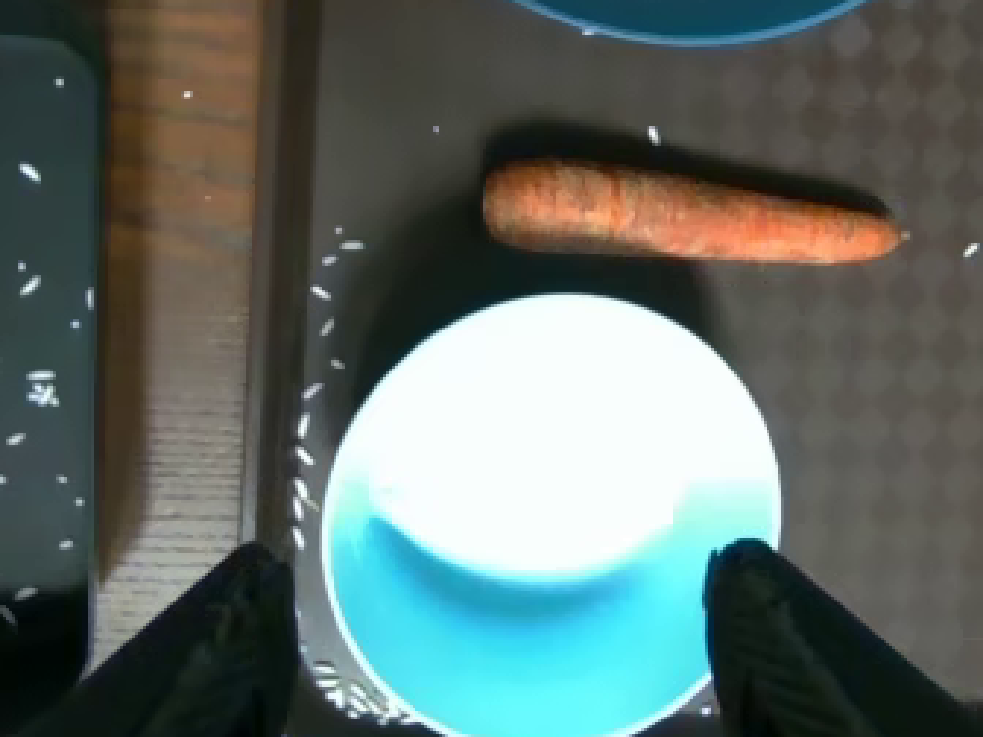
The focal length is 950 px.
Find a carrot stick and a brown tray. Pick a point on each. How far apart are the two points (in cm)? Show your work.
Carrot stick: pixel (566, 209), depth: about 25.7 cm
Brown tray: pixel (963, 369), depth: about 30.9 cm
Offset across the image: about 14.3 cm
Depth offset = 30.9 - 25.7 = 5.2 cm
Distance = sqrt(offset across the image^2 + depth offset^2) = sqrt(14.3^2 + 5.2^2) = 15.2 cm
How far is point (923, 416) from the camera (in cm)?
30.8
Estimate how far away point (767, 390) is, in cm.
29.8
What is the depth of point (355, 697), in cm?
28.1
